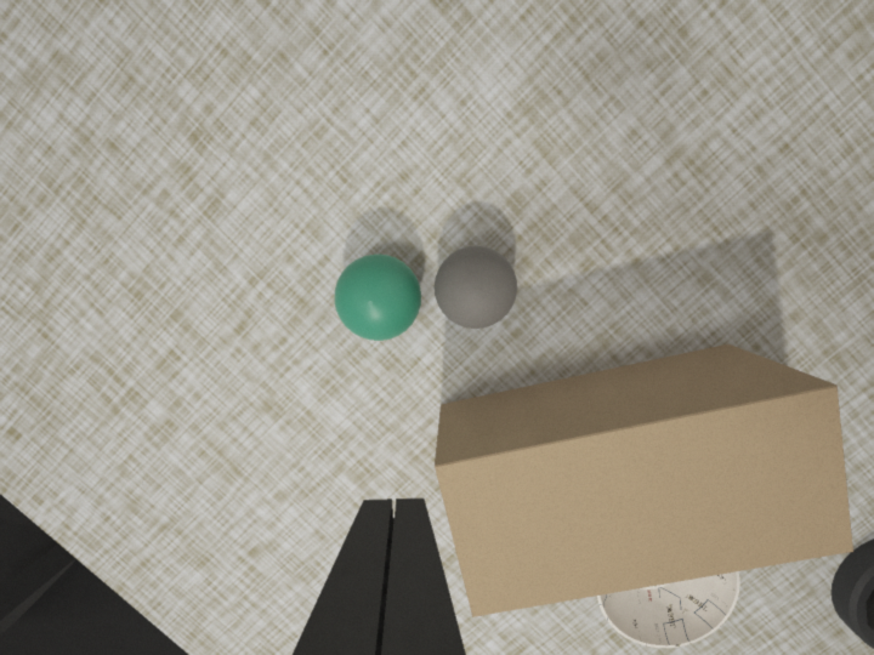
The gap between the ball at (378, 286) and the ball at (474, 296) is 0.9 centimetres.
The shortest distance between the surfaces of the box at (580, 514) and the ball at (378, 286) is 6.3 centimetres.
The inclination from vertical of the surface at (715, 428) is 90 deg.
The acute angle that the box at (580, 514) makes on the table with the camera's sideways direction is 13 deg.
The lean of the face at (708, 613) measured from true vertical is 25 deg.
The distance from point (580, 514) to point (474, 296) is 13.5 centimetres.
